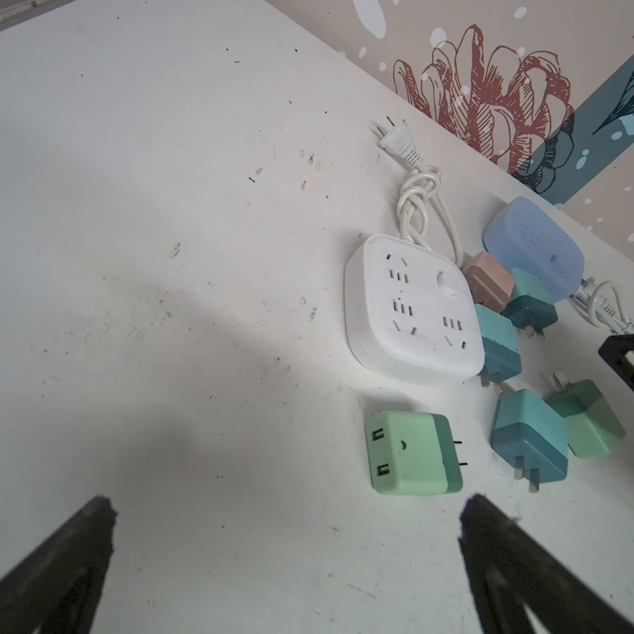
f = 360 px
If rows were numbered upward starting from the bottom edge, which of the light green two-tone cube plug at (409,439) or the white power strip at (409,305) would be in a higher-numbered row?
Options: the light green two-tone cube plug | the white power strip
the white power strip
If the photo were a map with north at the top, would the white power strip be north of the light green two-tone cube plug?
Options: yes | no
yes
